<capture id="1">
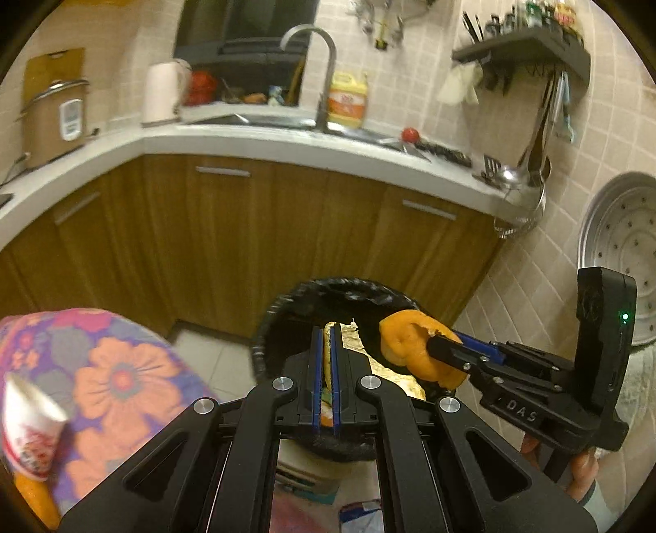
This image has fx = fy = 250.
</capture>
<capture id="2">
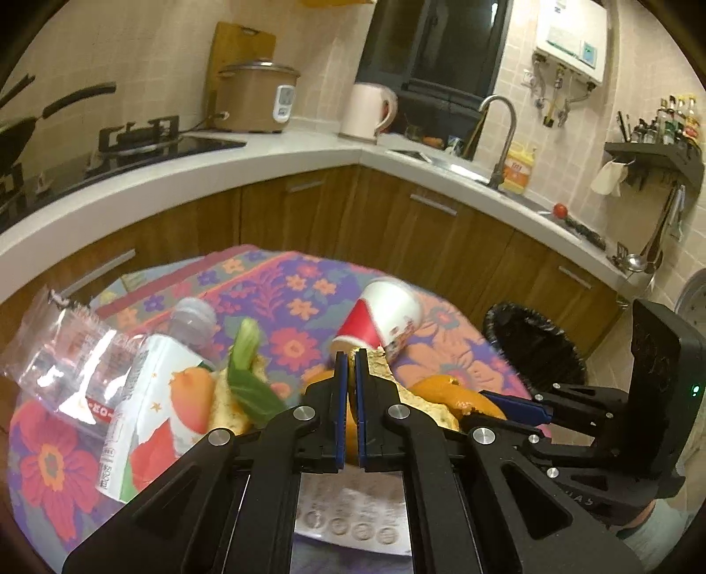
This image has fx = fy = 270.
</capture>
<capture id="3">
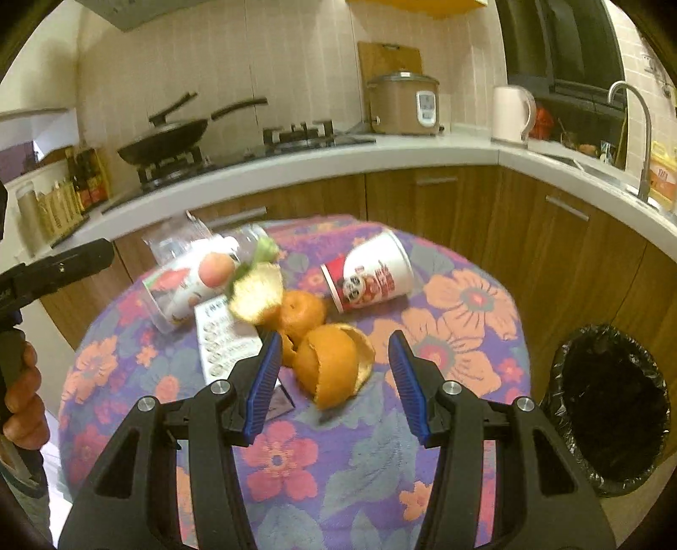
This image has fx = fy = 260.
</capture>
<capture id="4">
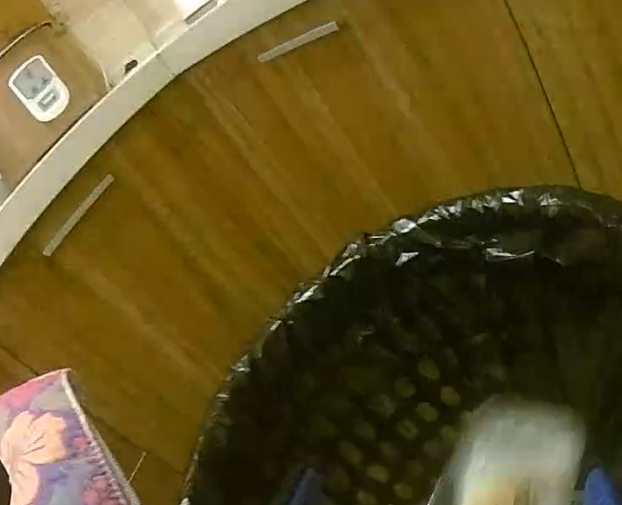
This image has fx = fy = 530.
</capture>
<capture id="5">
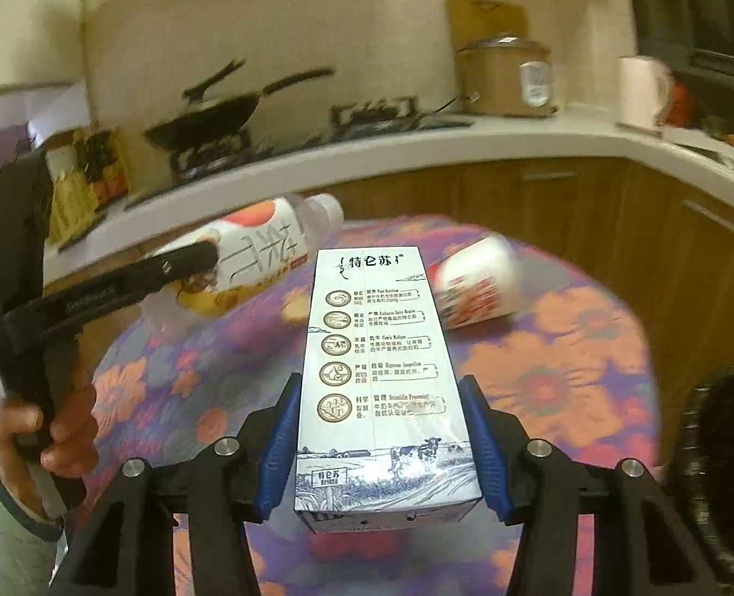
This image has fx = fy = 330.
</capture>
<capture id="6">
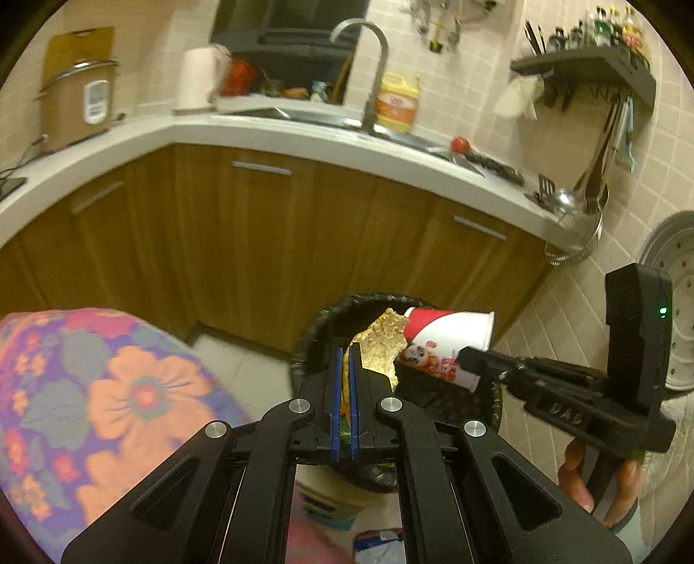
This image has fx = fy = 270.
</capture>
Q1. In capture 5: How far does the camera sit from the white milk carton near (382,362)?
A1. 0.116 m.

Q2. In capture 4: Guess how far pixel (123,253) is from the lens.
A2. It's about 0.737 m away.

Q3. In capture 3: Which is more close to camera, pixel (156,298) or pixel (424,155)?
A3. Pixel (156,298), I think.

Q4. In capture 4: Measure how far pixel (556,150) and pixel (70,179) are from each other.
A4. Just about 0.603 m.

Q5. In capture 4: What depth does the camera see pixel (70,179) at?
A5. Depth: 0.675 m.

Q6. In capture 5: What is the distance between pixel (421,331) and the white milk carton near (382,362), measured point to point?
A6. ~0.021 m

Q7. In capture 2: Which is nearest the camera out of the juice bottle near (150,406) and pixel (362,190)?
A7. The juice bottle near (150,406) is closer to the camera.

